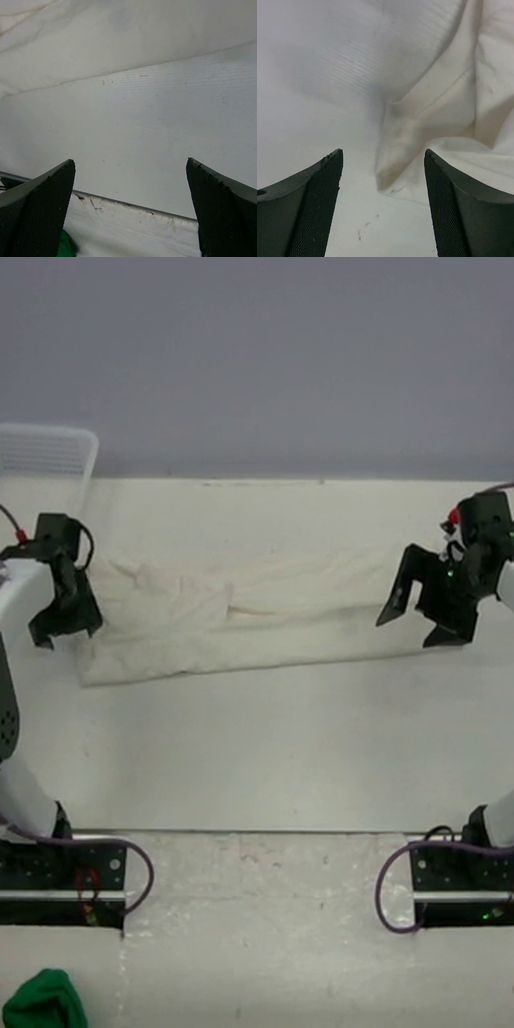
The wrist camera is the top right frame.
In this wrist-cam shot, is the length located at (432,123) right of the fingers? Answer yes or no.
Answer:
Yes
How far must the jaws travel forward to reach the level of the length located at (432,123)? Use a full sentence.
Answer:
Moving straight along its axis, the tool tip reaches the level of the length located at (432,123) after 1.8 inches.
